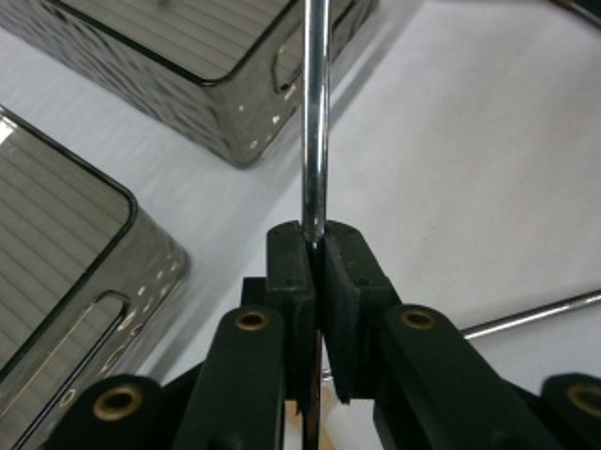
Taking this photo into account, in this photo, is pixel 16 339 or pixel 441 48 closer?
pixel 16 339

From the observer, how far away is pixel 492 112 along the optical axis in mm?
236

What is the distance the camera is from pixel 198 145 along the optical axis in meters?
0.240

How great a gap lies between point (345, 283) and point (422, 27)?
0.235 metres

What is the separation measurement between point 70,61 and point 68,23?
0.198 feet

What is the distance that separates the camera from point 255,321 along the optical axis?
7.2 centimetres

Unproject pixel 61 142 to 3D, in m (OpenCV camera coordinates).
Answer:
(-0.150, -0.052, 0.247)

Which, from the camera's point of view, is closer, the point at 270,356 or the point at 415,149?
the point at 270,356

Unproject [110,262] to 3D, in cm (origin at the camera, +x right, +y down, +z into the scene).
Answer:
(-6.9, 1.4, 14.4)

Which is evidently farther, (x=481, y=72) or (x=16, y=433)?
(x=481, y=72)

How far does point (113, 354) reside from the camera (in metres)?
0.189

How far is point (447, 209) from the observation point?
0.717ft

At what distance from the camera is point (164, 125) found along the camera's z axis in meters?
0.246

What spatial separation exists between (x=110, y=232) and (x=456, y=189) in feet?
0.624

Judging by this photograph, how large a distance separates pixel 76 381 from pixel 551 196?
0.245m

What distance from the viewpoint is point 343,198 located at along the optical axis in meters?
0.224

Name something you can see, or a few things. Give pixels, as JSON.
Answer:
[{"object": "thin metal rod", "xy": [313, 140]}]

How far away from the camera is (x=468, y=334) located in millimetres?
197
